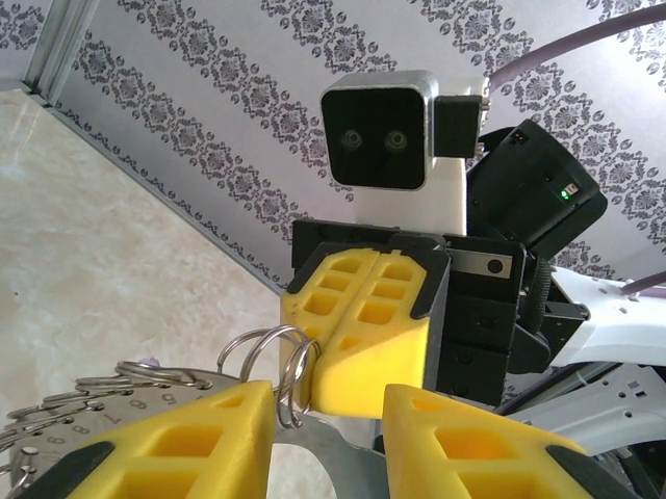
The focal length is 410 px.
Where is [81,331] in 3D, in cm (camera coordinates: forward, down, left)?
(40.9, 7.9, 24.6)

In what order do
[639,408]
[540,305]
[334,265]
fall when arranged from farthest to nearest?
[639,408] > [540,305] > [334,265]

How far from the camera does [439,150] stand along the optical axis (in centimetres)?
16.4

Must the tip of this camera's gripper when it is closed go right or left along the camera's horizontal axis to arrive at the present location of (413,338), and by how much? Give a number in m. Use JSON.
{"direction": "right", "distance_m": 0.024}

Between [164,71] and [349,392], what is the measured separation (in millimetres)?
674

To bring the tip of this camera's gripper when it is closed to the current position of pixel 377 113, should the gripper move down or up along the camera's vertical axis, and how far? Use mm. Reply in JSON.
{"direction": "up", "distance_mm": 87}

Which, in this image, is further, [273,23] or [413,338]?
[273,23]

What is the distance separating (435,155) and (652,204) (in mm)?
622

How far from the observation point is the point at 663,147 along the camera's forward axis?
1.865ft

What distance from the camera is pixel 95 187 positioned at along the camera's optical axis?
562 mm

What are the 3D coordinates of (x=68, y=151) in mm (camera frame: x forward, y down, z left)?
(575, -144, 366)

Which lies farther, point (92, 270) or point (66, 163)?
point (66, 163)

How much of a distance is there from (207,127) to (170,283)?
0.919 ft

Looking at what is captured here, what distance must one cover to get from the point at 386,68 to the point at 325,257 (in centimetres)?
51.0

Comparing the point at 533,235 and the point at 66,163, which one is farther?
the point at 66,163

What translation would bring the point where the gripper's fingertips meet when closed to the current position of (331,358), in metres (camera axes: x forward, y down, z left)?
(0.019, -0.005, -0.001)

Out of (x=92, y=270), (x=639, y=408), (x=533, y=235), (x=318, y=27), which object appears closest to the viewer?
(x=533, y=235)

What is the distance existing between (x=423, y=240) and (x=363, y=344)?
0.204 feet

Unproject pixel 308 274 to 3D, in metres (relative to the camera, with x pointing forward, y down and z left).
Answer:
(0.149, 0.008, 0.006)

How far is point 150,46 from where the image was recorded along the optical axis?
63.0 centimetres

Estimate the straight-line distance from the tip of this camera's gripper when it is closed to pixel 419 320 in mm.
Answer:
42

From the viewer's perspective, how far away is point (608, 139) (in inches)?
22.68

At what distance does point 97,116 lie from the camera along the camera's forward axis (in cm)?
69.2

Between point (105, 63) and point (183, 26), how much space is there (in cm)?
15.2

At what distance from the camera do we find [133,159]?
28.09 inches

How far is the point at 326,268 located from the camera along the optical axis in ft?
0.494

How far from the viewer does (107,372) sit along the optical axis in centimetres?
39.8
